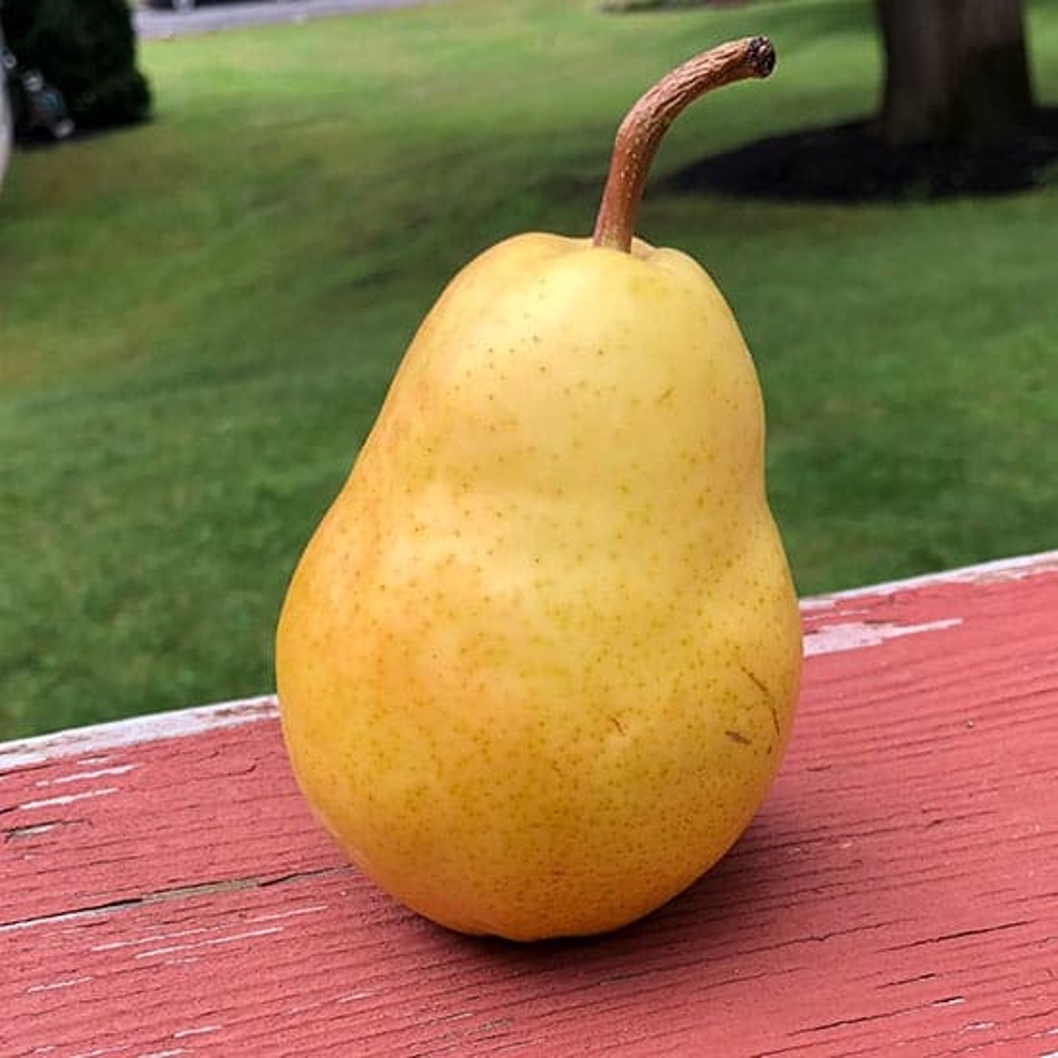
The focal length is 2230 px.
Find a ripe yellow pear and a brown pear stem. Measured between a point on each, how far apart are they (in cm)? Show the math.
Ripe yellow pear: at (554, 585), depth ~ 28.8 cm
Brown pear stem: at (658, 122), depth ~ 29.7 cm
Gap in the image plane ~ 6.3 cm
Depth gap = 29.7 - 28.8 = 0.9 cm
Straight-line distance = sqrt(gap in the image plane**2 + depth gap**2) = sqrt(6.3**2 + 0.9**2) = 6.4 cm
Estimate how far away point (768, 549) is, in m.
0.308
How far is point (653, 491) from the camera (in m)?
0.293
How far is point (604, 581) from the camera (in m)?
0.289
